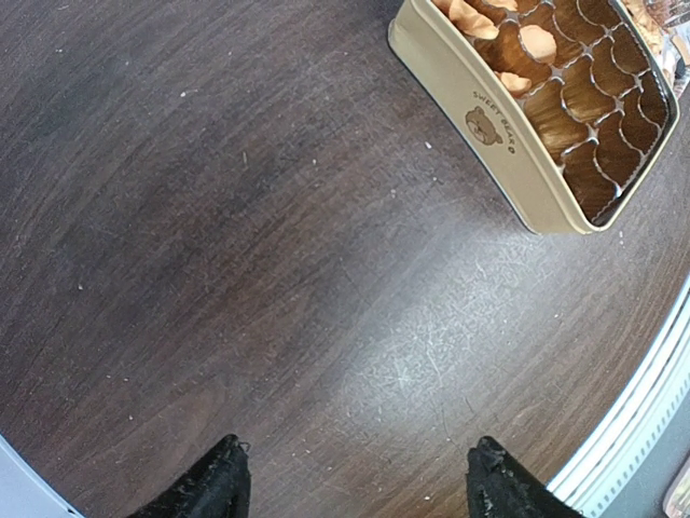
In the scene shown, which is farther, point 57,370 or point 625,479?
point 625,479

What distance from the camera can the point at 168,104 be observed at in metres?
0.180

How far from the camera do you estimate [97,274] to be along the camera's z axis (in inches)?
6.98

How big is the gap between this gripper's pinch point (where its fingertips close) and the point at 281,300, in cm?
12.1

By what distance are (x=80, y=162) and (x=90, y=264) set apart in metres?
0.063

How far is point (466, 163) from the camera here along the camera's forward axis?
21.9 cm

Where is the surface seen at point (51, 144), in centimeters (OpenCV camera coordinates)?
(-19.1, -7.9, 16.4)

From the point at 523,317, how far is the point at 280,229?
0.172 metres

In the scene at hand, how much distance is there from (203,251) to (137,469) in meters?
0.155

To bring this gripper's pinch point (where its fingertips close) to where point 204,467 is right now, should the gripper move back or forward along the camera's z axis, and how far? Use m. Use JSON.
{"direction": "back", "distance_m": 0.020}

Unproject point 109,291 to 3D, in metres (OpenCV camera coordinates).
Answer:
(-0.143, 0.013, 0.180)

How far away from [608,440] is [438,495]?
18.8 cm

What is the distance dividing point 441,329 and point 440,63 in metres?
0.161

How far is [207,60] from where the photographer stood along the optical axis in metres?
0.182

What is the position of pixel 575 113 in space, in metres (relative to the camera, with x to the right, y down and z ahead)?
(0.139, -0.098, 0.185)

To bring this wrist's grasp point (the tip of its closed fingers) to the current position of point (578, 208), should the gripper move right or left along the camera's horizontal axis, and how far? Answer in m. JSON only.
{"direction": "right", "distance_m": 0.122}

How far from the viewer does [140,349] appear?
0.185m

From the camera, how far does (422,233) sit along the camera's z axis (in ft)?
0.705

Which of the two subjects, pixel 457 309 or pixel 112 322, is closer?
pixel 112 322

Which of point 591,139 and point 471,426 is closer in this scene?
point 591,139

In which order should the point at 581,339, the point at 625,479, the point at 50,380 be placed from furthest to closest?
the point at 625,479, the point at 581,339, the point at 50,380

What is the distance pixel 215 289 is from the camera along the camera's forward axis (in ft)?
0.633

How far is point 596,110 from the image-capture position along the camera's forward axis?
186 mm

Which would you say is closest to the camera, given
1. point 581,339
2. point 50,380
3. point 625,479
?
point 50,380

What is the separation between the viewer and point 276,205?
7.76 inches

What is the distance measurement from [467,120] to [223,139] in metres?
0.144

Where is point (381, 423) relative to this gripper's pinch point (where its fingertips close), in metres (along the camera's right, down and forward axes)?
(0.016, 0.045, 0.124)
